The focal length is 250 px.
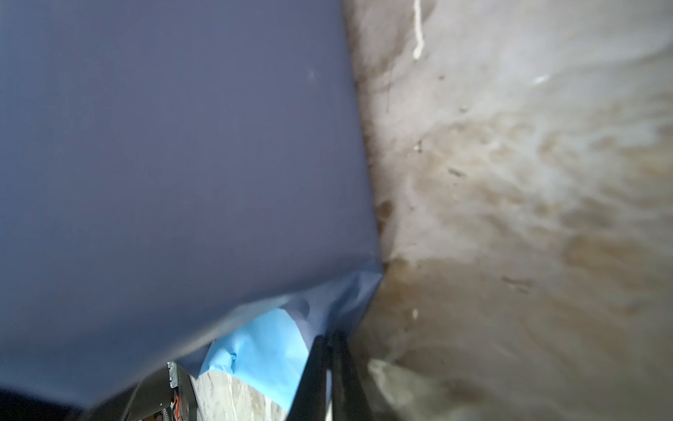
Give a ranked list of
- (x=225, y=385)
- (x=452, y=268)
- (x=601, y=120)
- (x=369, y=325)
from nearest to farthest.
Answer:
1. (x=601, y=120)
2. (x=452, y=268)
3. (x=369, y=325)
4. (x=225, y=385)

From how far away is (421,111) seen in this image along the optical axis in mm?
69

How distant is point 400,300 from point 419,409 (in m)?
0.029

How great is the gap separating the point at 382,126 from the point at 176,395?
0.465 metres

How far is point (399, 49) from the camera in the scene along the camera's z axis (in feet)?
0.239

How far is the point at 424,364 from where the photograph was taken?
7.1 centimetres

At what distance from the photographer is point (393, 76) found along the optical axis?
0.246 feet

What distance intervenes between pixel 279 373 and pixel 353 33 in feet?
0.495

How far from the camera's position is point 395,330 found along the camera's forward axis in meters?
0.078

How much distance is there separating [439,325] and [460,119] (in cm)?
5.0

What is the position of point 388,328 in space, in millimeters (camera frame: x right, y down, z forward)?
(17, 36, 80)

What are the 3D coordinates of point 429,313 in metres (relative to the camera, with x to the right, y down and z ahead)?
(0.026, 0.027, 0.069)

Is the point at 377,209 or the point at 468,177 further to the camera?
the point at 377,209

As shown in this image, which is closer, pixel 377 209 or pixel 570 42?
pixel 570 42

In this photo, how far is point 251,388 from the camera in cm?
17.2

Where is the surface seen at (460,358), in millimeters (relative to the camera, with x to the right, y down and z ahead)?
(31, 35, 63)

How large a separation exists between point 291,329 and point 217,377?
0.576ft

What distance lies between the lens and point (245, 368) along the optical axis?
0.155 meters

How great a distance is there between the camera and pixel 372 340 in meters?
0.085

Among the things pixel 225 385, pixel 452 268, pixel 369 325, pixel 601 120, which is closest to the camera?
pixel 601 120

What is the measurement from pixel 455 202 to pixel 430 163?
1.2 cm

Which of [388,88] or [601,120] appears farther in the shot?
[388,88]

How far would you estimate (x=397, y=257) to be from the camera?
0.251 ft
